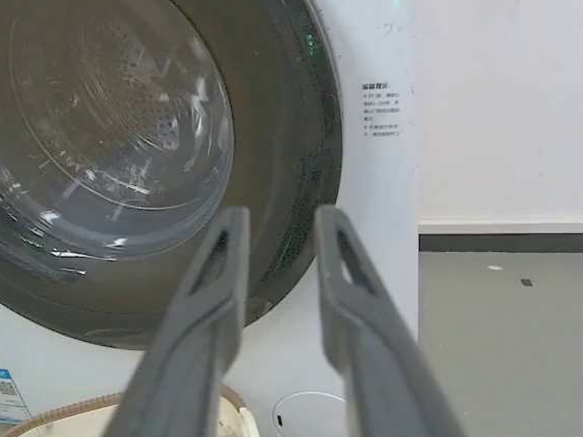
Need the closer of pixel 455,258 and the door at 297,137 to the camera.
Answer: the door at 297,137
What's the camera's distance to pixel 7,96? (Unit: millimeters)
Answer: 516 millimeters
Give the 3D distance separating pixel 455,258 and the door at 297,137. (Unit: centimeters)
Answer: 75 centimeters
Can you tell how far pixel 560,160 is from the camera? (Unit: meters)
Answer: 0.92 meters
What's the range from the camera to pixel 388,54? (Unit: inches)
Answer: 15 inches
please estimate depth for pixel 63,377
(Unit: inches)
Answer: 26 inches
